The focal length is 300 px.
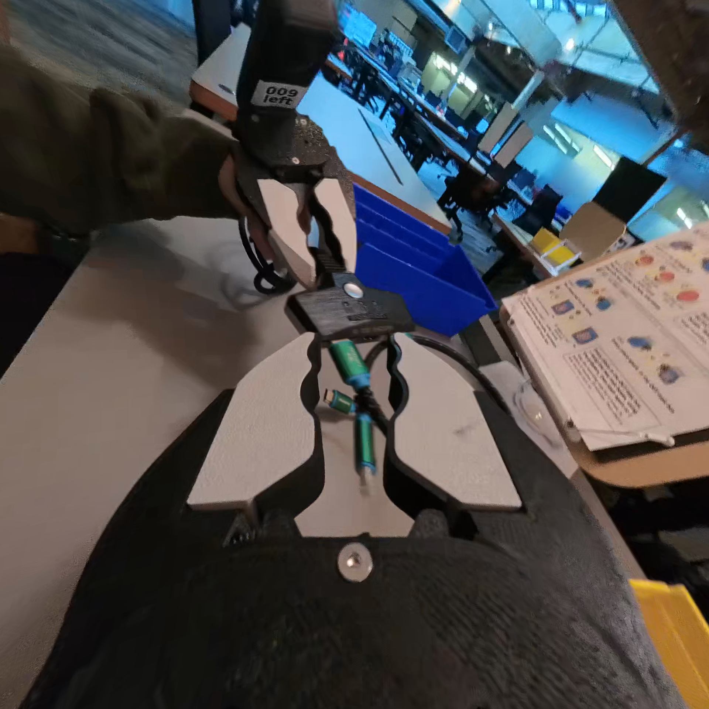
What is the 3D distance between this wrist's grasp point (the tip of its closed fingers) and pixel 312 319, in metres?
0.049

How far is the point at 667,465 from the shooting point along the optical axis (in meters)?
0.330

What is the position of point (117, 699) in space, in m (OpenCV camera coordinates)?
(-0.030, 0.043, 0.037)

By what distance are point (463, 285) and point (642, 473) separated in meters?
0.398

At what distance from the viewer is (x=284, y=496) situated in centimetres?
6.8

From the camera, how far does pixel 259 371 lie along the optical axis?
0.333ft

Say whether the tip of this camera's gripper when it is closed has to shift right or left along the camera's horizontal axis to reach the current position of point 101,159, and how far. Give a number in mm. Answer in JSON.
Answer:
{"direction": "left", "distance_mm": 207}

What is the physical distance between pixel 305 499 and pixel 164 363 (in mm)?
255

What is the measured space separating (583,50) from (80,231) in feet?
26.197

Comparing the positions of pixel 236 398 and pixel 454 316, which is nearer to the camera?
pixel 236 398

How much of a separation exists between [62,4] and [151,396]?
3964mm

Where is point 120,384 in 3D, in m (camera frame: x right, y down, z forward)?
(-0.191, 0.025, 0.242)

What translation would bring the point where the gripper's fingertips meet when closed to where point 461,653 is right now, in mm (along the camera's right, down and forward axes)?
(15, 49, -104)

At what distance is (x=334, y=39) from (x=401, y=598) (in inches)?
10.62

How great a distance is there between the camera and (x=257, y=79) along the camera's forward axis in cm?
20.5

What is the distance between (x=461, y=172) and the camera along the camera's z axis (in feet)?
10.284

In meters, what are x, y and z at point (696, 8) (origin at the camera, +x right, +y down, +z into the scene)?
(4.158, -4.202, 3.611)

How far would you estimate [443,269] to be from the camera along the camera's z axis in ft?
2.204

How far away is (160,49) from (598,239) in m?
3.950

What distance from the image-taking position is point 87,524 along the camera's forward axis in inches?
7.32

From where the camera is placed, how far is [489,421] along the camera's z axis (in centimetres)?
8.3

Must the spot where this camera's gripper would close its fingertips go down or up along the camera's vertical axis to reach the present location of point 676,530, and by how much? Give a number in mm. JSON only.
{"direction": "down", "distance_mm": 802}

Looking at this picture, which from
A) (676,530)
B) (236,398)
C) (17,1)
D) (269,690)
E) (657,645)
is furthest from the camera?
(17,1)

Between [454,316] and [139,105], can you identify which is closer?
[139,105]

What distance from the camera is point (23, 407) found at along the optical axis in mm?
204

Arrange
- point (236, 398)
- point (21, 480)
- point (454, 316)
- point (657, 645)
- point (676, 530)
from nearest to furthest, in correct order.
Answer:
point (236, 398) → point (21, 480) → point (657, 645) → point (454, 316) → point (676, 530)

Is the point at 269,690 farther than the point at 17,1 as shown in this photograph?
No
